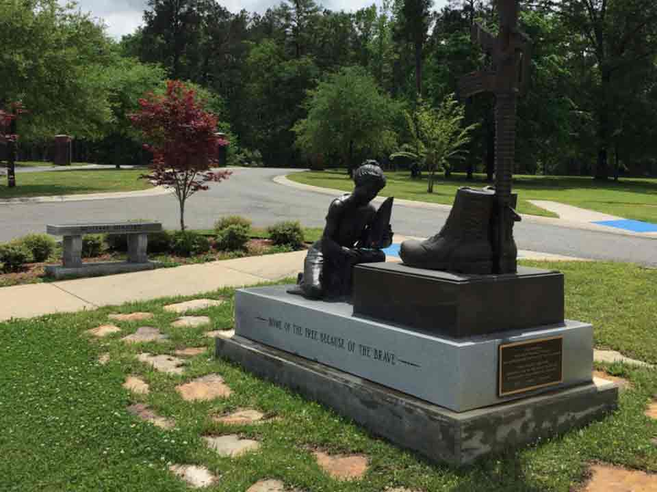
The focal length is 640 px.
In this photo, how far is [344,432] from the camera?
13.9 ft

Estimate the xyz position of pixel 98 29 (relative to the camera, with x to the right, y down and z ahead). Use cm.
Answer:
(-1064, -1007, 2975)

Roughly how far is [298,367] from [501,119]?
94.7 inches

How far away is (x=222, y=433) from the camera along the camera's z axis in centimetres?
429

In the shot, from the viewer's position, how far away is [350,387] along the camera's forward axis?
4531 mm

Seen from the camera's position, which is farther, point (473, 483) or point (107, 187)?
point (107, 187)

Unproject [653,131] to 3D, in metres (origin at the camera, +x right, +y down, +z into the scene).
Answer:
(23.87, -8.43, 47.19)

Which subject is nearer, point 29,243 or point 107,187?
point 29,243

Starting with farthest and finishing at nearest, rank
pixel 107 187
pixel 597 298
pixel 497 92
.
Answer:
pixel 107 187
pixel 597 298
pixel 497 92

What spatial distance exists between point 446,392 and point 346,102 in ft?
123

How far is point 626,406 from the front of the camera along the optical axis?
15.4ft

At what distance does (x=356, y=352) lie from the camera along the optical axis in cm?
464

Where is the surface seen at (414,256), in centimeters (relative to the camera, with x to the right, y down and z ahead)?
(62, 8, 463)

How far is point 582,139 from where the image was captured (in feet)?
158

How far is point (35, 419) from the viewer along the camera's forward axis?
14.3 feet

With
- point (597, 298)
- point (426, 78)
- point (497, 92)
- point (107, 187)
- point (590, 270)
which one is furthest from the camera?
point (426, 78)

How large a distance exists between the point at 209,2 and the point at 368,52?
1815 centimetres

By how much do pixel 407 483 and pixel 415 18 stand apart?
1966 inches

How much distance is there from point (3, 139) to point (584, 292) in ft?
66.8

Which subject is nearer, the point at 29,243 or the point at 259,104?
the point at 29,243

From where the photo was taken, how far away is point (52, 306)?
8.27 meters

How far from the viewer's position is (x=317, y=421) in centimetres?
442

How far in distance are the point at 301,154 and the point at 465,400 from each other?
55.0 m
